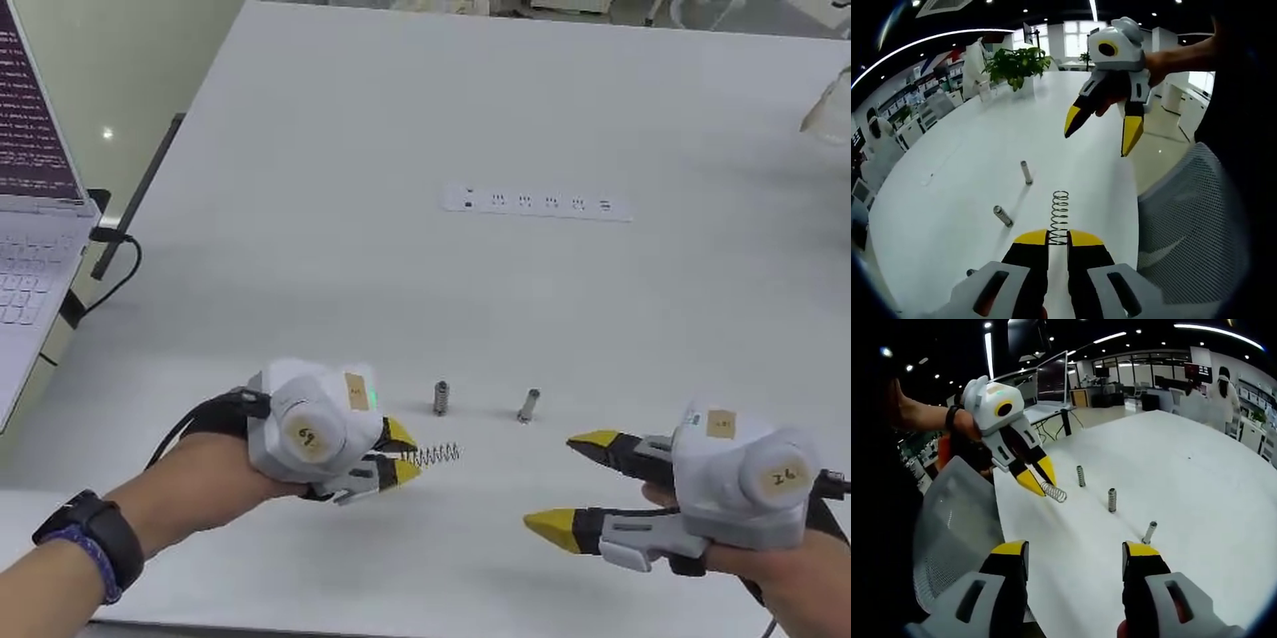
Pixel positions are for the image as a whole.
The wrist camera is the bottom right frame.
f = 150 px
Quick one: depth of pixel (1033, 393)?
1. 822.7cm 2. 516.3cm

2

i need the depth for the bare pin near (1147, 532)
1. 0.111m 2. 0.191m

2

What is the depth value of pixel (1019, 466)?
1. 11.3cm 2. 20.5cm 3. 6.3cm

2

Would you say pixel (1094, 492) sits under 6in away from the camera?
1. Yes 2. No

2

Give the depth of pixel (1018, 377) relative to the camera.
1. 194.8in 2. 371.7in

1

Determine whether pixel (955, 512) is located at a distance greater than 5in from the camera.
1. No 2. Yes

2

